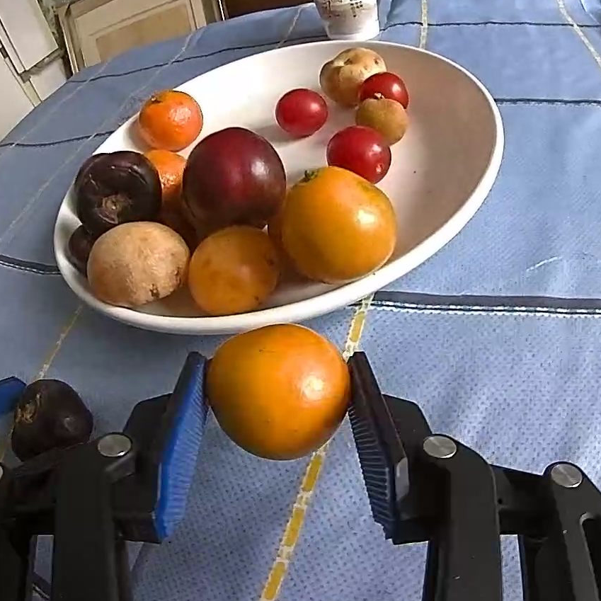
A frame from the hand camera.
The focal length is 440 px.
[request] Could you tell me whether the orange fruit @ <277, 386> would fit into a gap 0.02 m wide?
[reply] no
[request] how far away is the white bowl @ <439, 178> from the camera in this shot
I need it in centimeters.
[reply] approx. 20.6 cm
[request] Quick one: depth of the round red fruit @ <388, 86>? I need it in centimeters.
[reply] approx. 23.9 cm
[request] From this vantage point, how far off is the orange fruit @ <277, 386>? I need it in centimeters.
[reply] approx. 10.2 cm
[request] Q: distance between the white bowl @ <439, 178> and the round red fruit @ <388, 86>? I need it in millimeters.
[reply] approx. 72 mm
